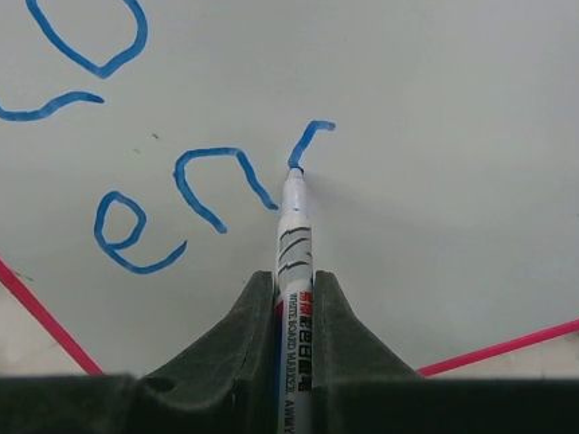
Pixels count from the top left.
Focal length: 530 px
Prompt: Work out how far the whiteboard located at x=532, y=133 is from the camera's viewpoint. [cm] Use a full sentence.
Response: Looking through the camera, the whiteboard located at x=532, y=133 is about 17.7 cm away.

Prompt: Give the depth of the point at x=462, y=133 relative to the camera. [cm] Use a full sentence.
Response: In this image, the depth of the point at x=462, y=133 is roughly 17.8 cm.

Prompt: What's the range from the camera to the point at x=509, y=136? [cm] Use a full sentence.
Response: In this image, the depth of the point at x=509, y=136 is roughly 17.8 cm.

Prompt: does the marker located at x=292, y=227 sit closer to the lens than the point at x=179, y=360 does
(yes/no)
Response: No

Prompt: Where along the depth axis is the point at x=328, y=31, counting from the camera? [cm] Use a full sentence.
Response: The point at x=328, y=31 has a depth from the camera of 16.1 cm.

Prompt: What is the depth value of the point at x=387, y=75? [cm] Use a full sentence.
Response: The point at x=387, y=75 has a depth from the camera of 16.8 cm.

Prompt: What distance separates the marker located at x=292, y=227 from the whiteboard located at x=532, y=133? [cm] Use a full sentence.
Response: The 3D distance between the marker located at x=292, y=227 and the whiteboard located at x=532, y=133 comes to 9.3 cm.

